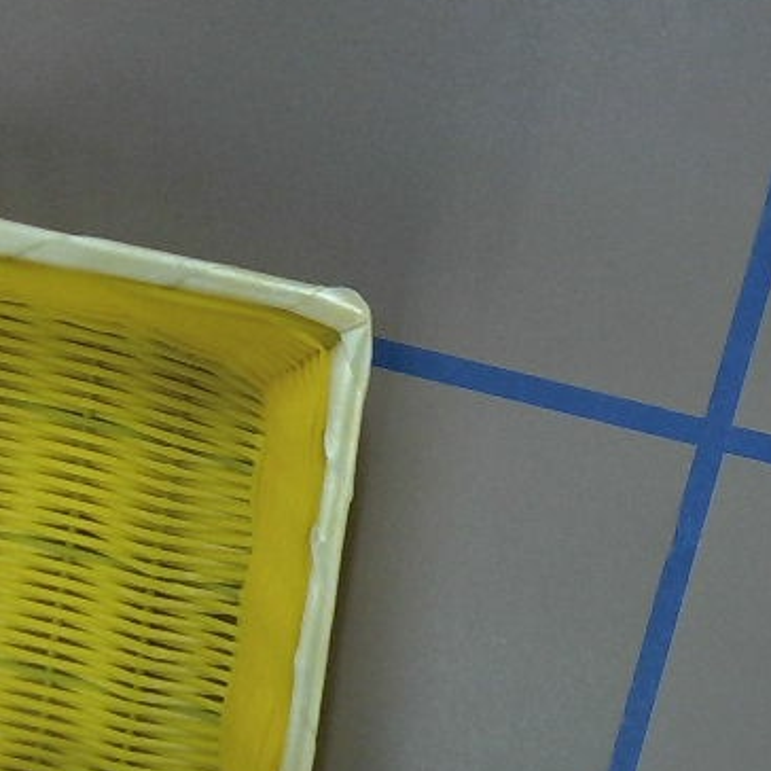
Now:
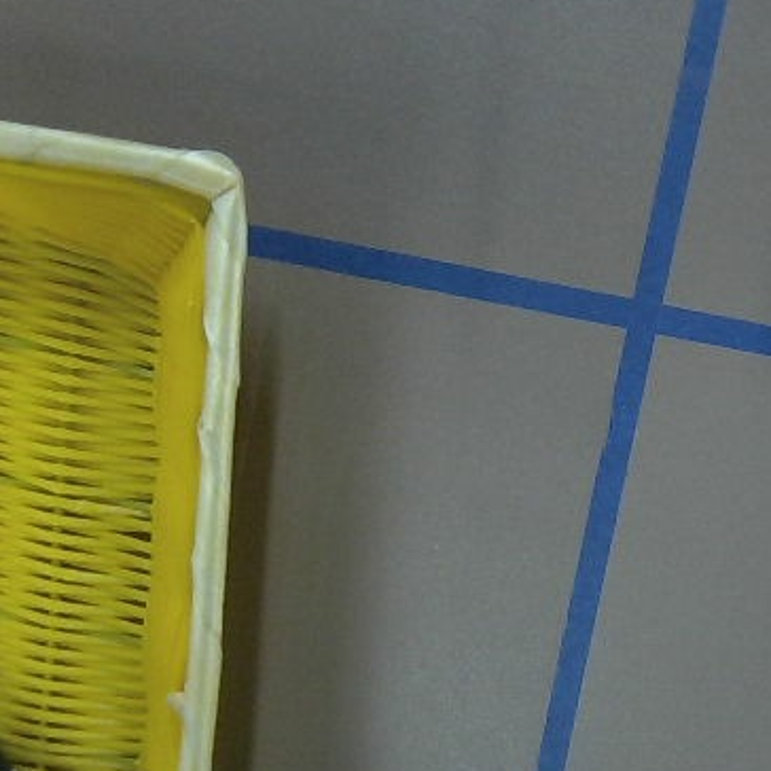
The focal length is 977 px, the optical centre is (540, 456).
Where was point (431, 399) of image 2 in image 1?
[508, 502]
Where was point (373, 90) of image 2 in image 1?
[474, 213]
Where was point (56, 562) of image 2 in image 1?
[143, 639]
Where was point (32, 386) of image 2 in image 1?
[134, 472]
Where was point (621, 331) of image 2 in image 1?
[690, 448]
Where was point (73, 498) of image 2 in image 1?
[165, 580]
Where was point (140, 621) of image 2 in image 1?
[221, 699]
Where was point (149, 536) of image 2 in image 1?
[235, 620]
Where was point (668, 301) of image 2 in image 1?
[737, 423]
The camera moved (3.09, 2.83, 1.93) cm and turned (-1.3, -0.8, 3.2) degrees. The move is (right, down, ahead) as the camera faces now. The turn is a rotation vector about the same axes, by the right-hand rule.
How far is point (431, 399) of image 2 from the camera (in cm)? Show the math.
In image 1: (508, 502)
Lens distortion: small
With the camera's turn undone = (508, 502) rotated by (1.3, 0.8, -3.2) degrees = (524, 481)
Parallax in x = 524 - 431 = 93 px
Pixels from centre = 524 - 540 = -16 px
Depth = (focal length × move right - pixels from centre × move ahead) / parallax = (977 × 3.09 - (-16) × 1.93) / 93 = (3018.93 - (-30.88)) / 93 = 3049.81 / 93 = 32.8 cm
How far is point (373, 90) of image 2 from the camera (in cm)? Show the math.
In image 1: (474, 213)
Lens distortion: small
With the camera's turn undone = (474, 213) rotated by (1.3, 0.8, -3.2) degrees = (473, 193)
Parallax in y = 193 - 90 = 103 px
Pixels from centre = 193 - 456 = -263 px
Depth = (focal length × move down - pixels from centre × move ahead) / parallax = (977 × 2.83 - (-263) × 1.93) / 103 = (2764.91 - (-507.59)) / 103 = 3272.5 / 103 = 31.8 cm
